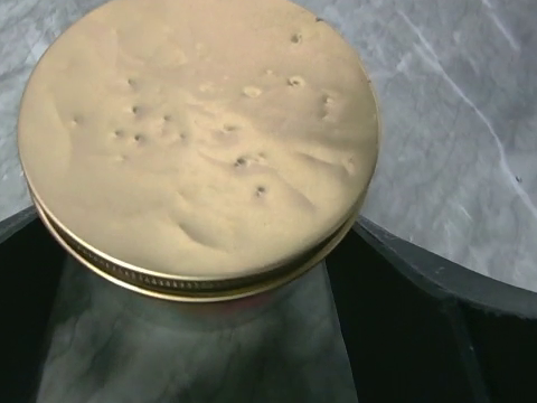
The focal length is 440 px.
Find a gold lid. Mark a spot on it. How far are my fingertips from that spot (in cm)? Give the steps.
Where the fingertips would meet: pixel (195, 210), depth ≈ 14.9 cm
Gold lid: pixel (198, 121), depth ≈ 9.8 cm
Forward = object depth − fingertip depth = 9.8 − 14.9 = -5.1 cm
Right of the fingertips ≈ 0.3 cm
Down from the fingertips ≈ -2.6 cm
Straight-line distance = √(forward² + right² + down²) = √((-5.1)² + 0.3² + (-2.6)²) = 5.7 cm
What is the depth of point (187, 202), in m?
0.089
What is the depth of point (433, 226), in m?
0.159
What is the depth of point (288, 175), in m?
0.092
